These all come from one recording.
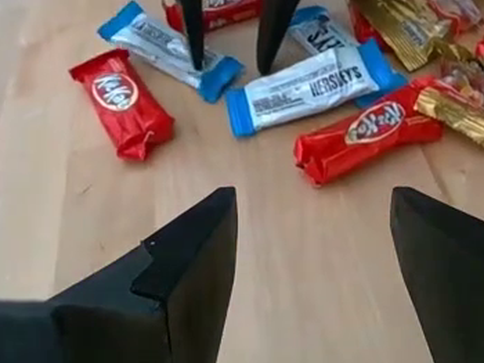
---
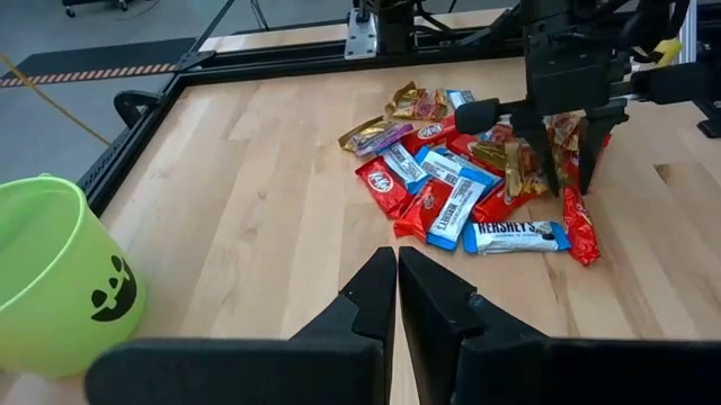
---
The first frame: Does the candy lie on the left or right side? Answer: left
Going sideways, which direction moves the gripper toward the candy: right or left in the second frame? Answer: right
